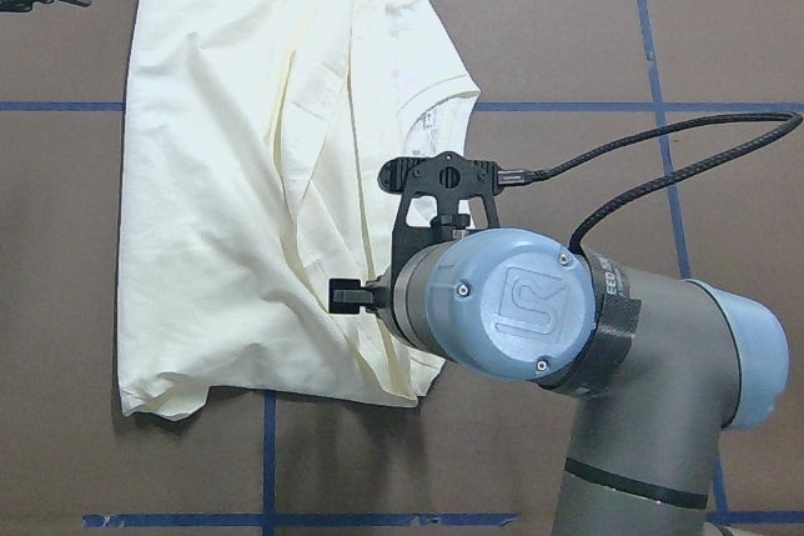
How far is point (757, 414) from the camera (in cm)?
47.0
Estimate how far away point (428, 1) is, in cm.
93.7
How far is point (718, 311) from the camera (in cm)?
46.7
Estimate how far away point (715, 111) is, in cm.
89.4
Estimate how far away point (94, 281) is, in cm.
83.1
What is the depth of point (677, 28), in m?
0.94
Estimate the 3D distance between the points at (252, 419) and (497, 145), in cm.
36.7
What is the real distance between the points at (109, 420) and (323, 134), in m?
0.34
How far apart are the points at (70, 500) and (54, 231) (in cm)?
25.2
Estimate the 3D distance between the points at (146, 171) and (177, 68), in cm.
11.9
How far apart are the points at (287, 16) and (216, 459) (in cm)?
44.6
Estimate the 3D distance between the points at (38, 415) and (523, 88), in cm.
57.5
